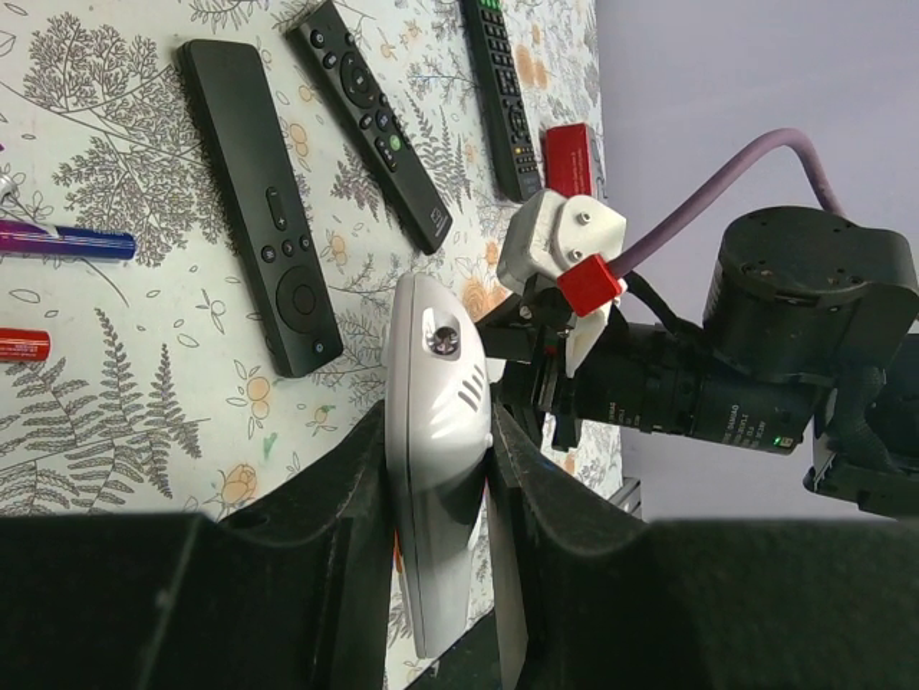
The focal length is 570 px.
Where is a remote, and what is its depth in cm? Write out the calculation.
Position in the image: (234, 114)
Edges: (213, 40), (309, 373)
Size in the image = √((309 − 213)² + (373 − 40)²) = 347 px
Physical size ≈ 15.0 cm
Distance = focal length × physical size / size in the image = 570 × 15.0 / 347 = 24.6 cm
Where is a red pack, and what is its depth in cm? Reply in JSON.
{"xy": [572, 147], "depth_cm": 54.8}
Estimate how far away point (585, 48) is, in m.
0.698
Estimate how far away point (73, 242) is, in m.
0.189
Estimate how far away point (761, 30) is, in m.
0.685
